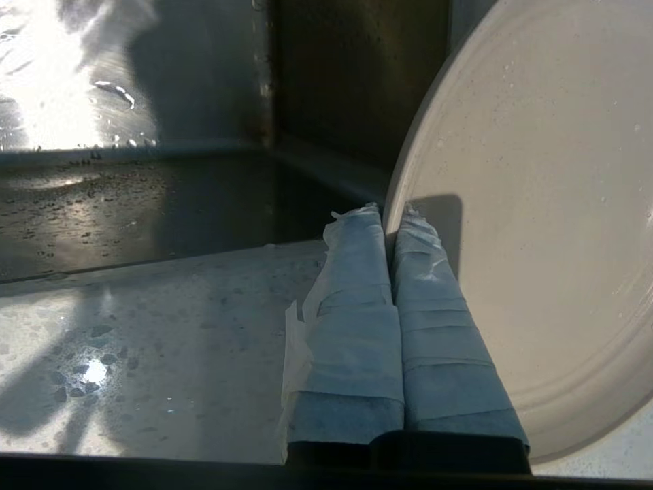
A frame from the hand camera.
I need the actual distance from point [530, 190] to the wet plate located at [585, 203], not the on-screen one. Measure in centimeters. Round it. Answer in JSON.
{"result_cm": 3}
Please tell me whether point [470, 172] or point [487, 314] is farther from the camera. Answer in JSON.
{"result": "point [487, 314]"}
Calculate the distance from point [305, 268] to point [192, 398]. Measure in centimeters. Round it. Answer in JSON.
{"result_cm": 6}
Estimate the true distance between point [124, 400] and point [470, 172]. Measure in centimeters. Round it. Answer in JSON.
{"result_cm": 14}
More than 10 cm between the camera and the wet plate located at [585, 203]? Answer in JSON.
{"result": true}
what is distance of point [54, 355] to the camera
Measure in centimeters. Round it. Answer in JSON.
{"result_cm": 15}
Tell me the distance between point [487, 314] and point [54, 355]. Measure in centimeters. Round it. Answer in JSON.
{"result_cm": 15}
